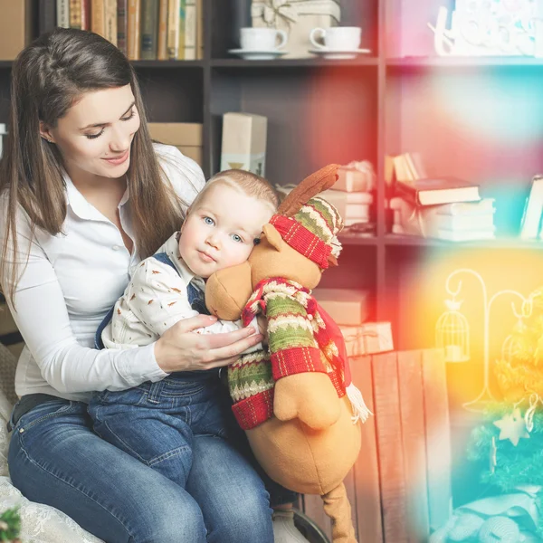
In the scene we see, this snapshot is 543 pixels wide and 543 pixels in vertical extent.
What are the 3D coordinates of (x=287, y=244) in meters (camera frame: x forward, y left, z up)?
(1.28, -0.03, 0.04)

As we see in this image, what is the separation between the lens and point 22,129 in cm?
144

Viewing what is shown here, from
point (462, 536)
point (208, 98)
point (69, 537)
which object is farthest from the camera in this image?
point (208, 98)

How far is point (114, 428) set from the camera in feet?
4.37

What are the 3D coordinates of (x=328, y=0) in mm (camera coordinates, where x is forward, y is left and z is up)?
(2256, -162, 779)

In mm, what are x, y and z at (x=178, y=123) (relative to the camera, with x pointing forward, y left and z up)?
(2320, 274, 437)

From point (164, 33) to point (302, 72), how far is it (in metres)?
0.45

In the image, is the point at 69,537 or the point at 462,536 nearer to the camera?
the point at 69,537

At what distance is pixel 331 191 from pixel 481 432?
0.77 metres

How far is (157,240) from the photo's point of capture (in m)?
1.51

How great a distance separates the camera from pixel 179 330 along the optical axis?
1264 millimetres

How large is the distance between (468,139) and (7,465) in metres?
1.64

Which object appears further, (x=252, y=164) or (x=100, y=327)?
(x=252, y=164)

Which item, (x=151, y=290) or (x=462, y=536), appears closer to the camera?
(x=151, y=290)

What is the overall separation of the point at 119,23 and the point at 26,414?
4.22ft

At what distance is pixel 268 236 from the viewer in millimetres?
1247

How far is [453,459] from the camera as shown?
6.59ft

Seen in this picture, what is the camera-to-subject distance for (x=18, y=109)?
1435mm

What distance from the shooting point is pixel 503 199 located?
7.91ft

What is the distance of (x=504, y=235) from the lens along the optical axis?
2.22m

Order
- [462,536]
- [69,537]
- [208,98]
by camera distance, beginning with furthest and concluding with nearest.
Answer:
[208,98] > [462,536] > [69,537]

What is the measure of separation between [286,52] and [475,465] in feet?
4.06

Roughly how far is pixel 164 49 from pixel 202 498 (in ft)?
4.62
